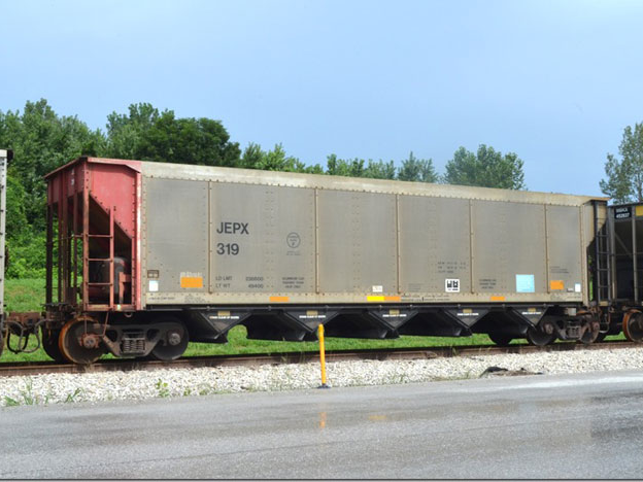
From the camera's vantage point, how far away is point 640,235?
22236mm

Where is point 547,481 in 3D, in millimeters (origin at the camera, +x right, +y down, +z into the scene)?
(1588, 1689, 5881)

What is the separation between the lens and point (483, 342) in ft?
84.4

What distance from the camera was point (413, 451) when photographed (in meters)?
6.92

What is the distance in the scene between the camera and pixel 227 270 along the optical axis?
52.6 ft

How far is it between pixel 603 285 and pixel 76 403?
15006 millimetres

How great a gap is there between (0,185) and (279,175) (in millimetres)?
5292

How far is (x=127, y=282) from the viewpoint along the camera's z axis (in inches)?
606

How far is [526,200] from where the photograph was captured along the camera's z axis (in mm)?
19993

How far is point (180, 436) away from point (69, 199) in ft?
31.1

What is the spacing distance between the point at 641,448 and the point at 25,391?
7993 millimetres

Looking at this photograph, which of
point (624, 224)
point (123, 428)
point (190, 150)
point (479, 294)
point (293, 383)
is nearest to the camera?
point (123, 428)

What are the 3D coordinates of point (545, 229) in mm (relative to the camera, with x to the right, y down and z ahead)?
(5417, -286, 20249)

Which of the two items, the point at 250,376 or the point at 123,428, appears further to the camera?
the point at 250,376

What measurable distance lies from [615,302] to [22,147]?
36.8 m

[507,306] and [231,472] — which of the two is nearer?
[231,472]

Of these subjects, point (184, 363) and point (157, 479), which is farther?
point (184, 363)

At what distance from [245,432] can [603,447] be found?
320 centimetres

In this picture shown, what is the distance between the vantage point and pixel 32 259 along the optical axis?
36.8 meters

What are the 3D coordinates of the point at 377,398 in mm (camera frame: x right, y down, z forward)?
(701, 1961, 10430)

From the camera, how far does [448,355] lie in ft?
59.3

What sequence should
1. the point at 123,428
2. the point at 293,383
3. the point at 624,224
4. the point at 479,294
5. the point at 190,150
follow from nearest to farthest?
the point at 123,428
the point at 293,383
the point at 479,294
the point at 624,224
the point at 190,150

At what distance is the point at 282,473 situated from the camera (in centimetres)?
614
